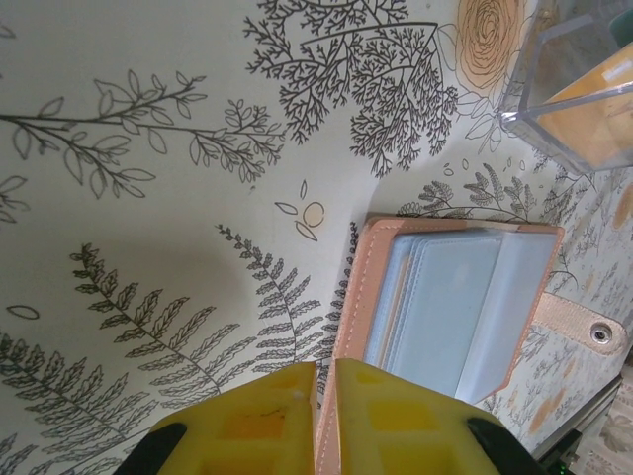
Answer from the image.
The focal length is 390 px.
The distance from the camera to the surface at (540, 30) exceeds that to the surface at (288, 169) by 5.0 cm.
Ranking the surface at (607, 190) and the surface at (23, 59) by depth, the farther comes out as the surface at (607, 190).
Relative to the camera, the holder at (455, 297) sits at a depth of 15.0 cm.
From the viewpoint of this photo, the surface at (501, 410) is 27.8 cm away.
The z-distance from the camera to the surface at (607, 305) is 38.6 cm.
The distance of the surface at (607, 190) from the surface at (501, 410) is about 17.3 cm.
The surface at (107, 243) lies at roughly 7.7 cm from the camera.
